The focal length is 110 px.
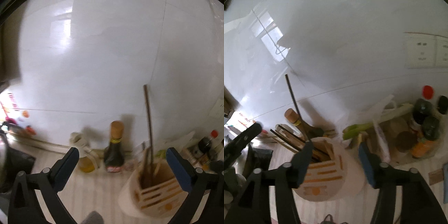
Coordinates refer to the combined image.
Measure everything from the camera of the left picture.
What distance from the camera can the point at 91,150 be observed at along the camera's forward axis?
279mm

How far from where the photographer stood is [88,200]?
272 millimetres

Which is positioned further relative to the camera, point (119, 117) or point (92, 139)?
point (92, 139)

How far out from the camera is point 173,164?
78 mm

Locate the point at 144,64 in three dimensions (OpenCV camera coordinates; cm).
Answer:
(6.6, -9.9, 19.6)

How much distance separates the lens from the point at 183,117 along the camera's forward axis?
10.74 inches

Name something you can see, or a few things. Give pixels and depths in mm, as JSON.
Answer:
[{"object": "oil bottle", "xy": [85, 155], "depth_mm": 285}, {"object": "white utensil holder", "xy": [155, 189], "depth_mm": 158}, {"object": "dark sauce bottle", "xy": [114, 147], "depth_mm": 279}]

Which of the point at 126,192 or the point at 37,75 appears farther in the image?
the point at 37,75

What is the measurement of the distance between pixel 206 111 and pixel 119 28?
35.8 cm

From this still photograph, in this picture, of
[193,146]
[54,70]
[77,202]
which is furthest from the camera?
[193,146]

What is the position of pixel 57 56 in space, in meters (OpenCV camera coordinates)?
(-0.125, -0.125, 0.189)

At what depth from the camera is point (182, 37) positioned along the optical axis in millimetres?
143

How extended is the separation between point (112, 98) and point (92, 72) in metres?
0.080

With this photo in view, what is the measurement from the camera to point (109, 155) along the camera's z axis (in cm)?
30.3

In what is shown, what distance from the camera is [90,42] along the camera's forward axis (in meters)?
0.174

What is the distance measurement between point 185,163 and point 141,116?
0.221 meters

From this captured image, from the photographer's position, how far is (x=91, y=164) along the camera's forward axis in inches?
13.54

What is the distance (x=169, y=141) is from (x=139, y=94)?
8.98 inches
